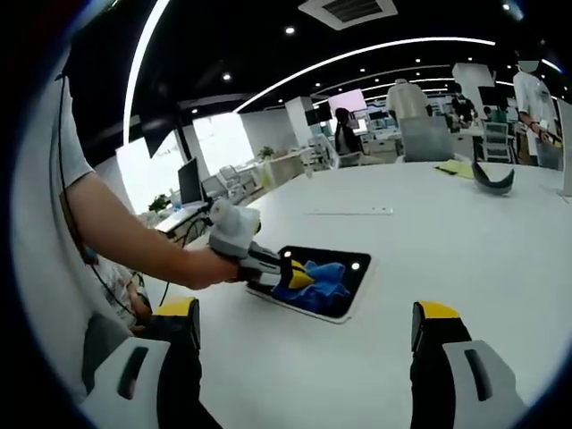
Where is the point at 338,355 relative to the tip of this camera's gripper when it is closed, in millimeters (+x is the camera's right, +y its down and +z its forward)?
(39, 117, 61)

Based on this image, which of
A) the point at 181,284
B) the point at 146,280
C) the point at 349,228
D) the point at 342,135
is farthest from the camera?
the point at 342,135

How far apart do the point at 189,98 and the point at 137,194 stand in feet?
7.99

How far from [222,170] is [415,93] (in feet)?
12.81

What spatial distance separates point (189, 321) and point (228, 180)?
13.730 feet

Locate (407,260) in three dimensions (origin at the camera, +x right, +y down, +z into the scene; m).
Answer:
(0.201, 0.076, 0.298)

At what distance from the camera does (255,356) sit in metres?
0.21

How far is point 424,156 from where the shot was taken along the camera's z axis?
4.069ft

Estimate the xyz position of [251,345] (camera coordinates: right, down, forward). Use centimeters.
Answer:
(-7.1, 19.3, 23.4)

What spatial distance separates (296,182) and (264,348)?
1016mm

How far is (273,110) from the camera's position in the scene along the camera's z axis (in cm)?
573.0

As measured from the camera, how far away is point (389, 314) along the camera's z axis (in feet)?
0.72

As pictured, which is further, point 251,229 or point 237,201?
point 237,201

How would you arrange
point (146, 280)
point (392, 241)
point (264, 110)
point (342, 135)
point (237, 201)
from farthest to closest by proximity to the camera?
point (264, 110)
point (237, 201)
point (342, 135)
point (146, 280)
point (392, 241)

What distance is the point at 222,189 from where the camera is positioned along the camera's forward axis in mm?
3320

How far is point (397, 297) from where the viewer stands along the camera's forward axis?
239 millimetres

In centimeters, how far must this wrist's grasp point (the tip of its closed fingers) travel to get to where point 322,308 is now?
16.3

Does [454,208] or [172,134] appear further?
[172,134]

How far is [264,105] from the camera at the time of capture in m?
5.33

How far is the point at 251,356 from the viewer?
0.707 feet

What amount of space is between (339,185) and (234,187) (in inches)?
130.57

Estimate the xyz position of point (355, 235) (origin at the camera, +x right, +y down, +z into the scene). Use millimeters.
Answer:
(135, 39, 430)

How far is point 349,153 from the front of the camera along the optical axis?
219.8cm

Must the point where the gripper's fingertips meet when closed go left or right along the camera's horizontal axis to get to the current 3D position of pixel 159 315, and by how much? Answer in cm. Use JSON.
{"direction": "left", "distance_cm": 8.6}

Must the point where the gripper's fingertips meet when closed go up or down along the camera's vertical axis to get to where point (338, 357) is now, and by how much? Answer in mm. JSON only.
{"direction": "down", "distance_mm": 119}

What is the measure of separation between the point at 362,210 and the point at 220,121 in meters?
5.47

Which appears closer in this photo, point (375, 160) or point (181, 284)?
point (181, 284)
